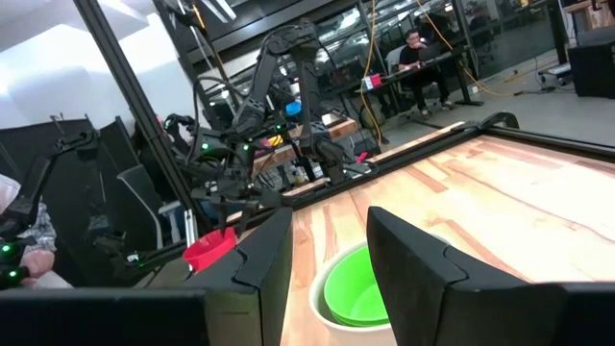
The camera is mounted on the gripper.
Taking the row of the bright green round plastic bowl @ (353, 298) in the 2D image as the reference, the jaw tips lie above it.
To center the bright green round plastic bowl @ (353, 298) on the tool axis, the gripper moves 4 cm right and 19 cm down.
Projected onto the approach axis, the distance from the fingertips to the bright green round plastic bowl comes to 17 cm.
